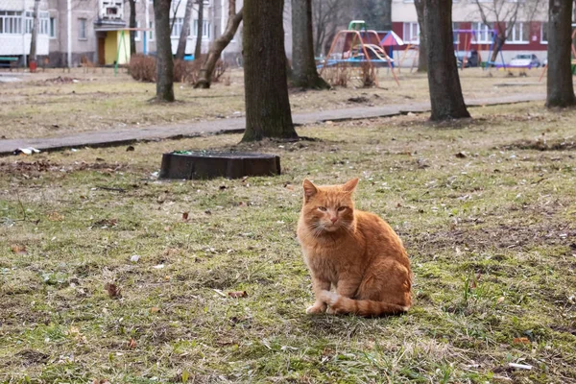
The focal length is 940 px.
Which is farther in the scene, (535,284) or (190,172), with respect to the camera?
(190,172)

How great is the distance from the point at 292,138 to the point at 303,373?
10.3m

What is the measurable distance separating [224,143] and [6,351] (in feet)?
34.4

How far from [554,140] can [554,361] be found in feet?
33.3

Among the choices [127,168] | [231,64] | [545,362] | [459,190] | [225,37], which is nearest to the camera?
[545,362]

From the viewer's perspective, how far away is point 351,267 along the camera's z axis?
4.86 metres

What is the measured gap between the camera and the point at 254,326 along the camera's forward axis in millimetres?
4906

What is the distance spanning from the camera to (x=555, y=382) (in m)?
4.21

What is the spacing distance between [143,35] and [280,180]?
59.7m

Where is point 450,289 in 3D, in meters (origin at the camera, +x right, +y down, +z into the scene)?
(0.96, 0.58, 5.57)

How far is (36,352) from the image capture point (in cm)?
450

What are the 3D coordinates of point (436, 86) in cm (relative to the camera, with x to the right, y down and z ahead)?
(284, -202, 1803)

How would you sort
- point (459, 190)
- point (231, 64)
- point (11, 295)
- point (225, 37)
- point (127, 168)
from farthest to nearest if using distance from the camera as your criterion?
1. point (231, 64)
2. point (225, 37)
3. point (127, 168)
4. point (459, 190)
5. point (11, 295)

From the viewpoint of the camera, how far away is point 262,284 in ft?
19.1

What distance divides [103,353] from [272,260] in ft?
7.00

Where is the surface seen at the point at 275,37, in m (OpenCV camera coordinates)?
(-0.19, -2.31, 14.12)

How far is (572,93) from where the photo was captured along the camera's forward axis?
20641mm

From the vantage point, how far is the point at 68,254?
22.1 ft

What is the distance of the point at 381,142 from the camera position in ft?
49.1

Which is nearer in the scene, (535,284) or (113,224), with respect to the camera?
(535,284)

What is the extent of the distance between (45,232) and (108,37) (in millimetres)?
61843

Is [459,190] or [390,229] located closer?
[390,229]

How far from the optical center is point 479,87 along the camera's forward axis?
32.6 metres
